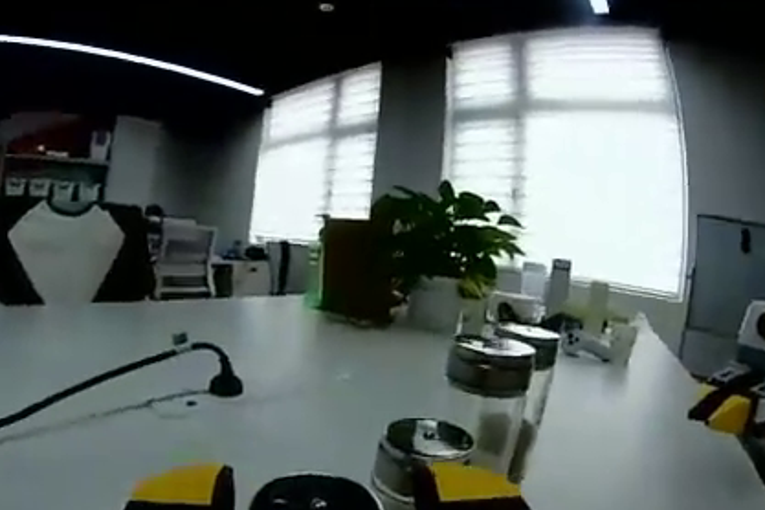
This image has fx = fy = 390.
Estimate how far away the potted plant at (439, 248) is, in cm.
97.9
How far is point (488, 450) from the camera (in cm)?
20.0
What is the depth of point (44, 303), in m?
0.725
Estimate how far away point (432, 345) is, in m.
0.743
